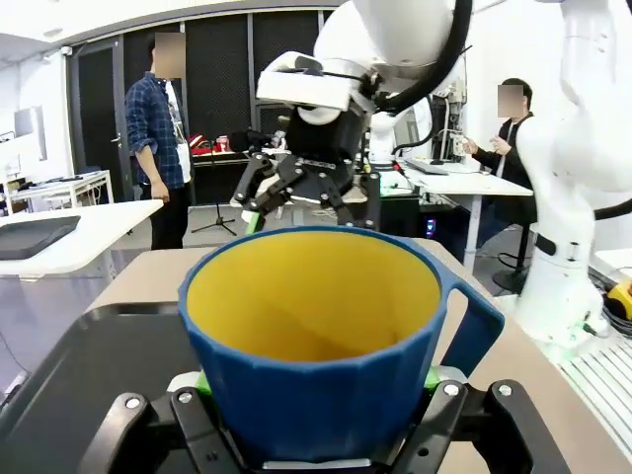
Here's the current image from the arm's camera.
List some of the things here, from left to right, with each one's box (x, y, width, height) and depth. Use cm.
black tray: [0, 216, 80, 45], 73.5 cm
black tray: [0, 303, 199, 171], 36.0 cm

